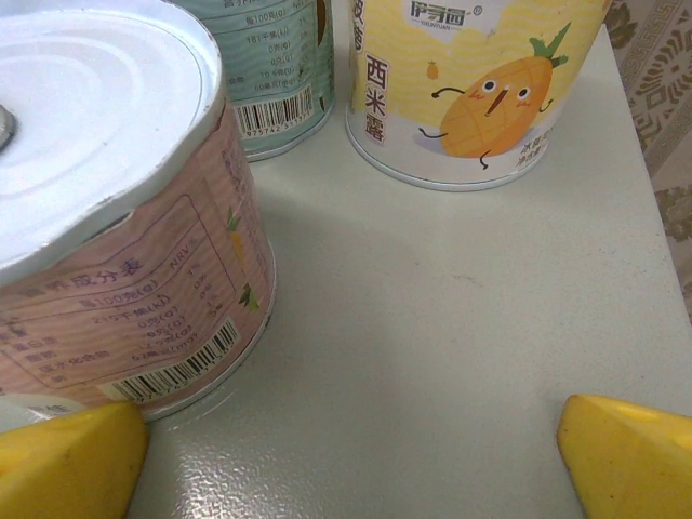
Distance from the pink can at (120, 216) to the spot at (375, 311)?
[A] 11 cm [B] 5 cm [C] 7 cm [D] 3 cm
C
Can you tell me whether the spot at (442, 84) or the pink can at (120, 216) is closer to the camera?
[A] the pink can at (120, 216) [B] the spot at (442, 84)
A
Depth of the spot at (12, 384) from the viewer?
[A] 5 cm [B] 7 cm
B
